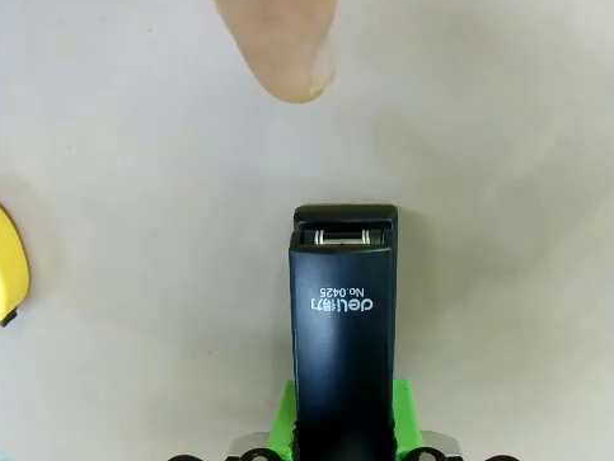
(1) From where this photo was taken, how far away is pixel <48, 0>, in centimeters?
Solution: 13.6 cm
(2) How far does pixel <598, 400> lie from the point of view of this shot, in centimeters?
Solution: 15.8 cm
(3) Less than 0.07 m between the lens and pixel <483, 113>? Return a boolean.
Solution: false
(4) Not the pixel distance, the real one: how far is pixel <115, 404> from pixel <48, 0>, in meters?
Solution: 0.182 m
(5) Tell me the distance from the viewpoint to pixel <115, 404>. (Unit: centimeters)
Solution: 20.3 cm
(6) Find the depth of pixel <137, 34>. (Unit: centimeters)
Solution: 13.6 cm
